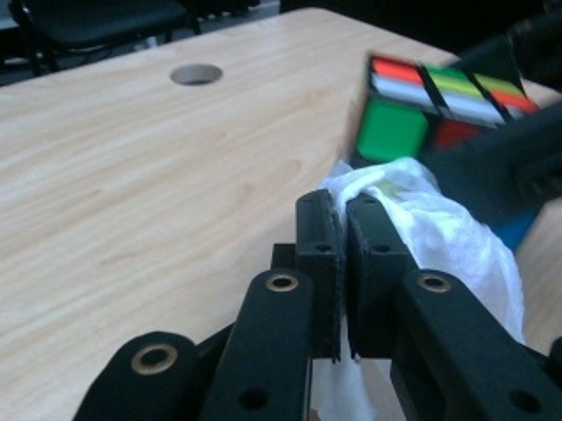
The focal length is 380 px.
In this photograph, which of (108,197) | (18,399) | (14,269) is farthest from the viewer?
(108,197)

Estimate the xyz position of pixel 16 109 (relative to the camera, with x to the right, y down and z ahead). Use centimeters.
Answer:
(-21.6, -8.3, 32.2)

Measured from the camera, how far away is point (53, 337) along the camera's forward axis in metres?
0.176

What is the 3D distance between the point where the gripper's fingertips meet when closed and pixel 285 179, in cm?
14.7

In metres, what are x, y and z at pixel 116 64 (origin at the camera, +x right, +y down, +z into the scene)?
(-0.163, -0.146, 0.387)

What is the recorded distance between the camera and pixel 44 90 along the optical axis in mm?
347

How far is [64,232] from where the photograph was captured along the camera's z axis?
0.729 ft

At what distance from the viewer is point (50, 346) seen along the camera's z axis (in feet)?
0.567

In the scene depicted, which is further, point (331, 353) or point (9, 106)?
point (9, 106)

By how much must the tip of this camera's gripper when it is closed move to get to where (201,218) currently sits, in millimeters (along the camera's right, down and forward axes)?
(-63, -3, 117)

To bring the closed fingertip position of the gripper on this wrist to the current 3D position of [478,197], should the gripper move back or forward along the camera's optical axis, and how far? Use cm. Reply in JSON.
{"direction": "forward", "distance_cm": 1.8}

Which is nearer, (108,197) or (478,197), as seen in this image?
(478,197)

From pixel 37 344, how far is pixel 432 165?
0.181 m

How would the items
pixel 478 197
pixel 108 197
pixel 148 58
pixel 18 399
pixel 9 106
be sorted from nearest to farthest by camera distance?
pixel 478 197 < pixel 18 399 < pixel 108 197 < pixel 9 106 < pixel 148 58

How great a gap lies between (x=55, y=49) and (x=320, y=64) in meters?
0.812

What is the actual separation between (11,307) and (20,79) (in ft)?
6.128

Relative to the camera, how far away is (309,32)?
46.0 cm

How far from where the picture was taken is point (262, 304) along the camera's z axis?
2.58 inches

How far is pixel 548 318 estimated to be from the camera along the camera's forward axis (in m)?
0.179

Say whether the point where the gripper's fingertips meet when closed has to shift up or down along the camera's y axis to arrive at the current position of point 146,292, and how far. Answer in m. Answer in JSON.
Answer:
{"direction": "down", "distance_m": 0.033}

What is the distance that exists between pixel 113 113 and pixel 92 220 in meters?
0.126

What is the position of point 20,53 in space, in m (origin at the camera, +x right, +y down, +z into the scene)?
(-1.165, -0.705, 1.759)

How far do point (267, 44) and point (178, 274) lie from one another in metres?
0.318

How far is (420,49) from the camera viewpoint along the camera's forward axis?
42.6 centimetres

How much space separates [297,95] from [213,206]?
0.156 meters

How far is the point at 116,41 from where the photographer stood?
964 millimetres

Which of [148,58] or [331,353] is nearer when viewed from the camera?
[331,353]
